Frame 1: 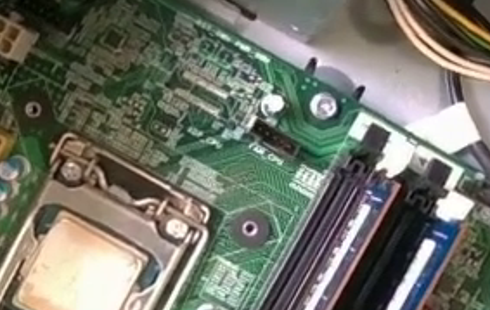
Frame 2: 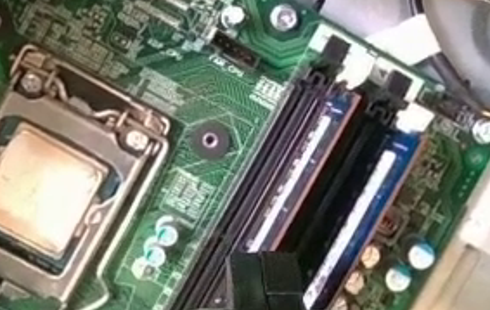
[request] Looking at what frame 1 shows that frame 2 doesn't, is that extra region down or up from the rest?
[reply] up
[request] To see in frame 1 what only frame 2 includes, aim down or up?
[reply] down
